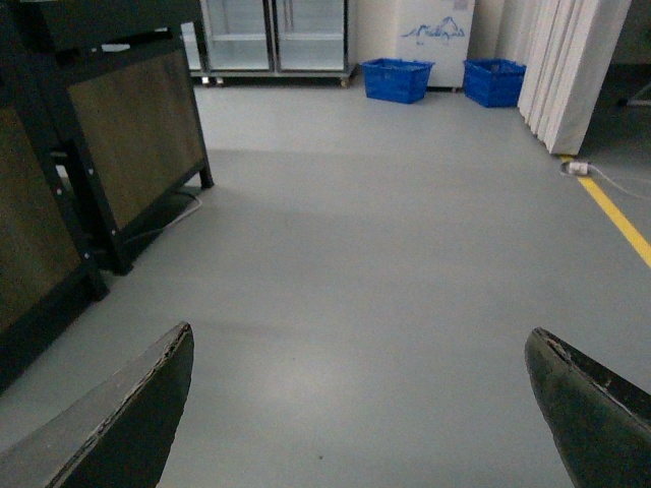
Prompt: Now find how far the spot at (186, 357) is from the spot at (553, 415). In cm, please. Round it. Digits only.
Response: 8

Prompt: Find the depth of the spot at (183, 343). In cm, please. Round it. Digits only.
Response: 9

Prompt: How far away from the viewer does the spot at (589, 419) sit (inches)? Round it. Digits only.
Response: 3

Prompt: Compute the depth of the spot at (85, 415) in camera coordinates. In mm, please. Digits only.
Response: 68

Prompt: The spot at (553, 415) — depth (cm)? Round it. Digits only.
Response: 9

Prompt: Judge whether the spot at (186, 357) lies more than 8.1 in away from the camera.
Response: no

